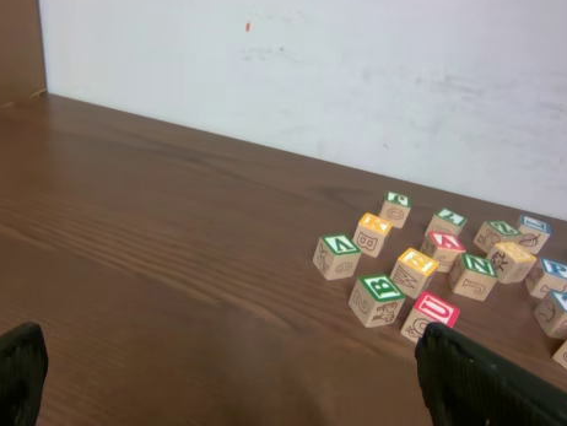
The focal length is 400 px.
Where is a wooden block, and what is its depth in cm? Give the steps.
Position in the image: (377, 298)
Edge pixels: (357, 280), (393, 320)
Apparent size = √((393 - 357)² + (320 - 280)²) = 54 px
Physical size ≈ 4.5 cm
Depth = focal length × physical size / apparent size = 400 × 4.5 / 54 = 33.3 cm
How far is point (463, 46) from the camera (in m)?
0.496
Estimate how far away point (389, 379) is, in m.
0.292
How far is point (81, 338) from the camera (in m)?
0.288
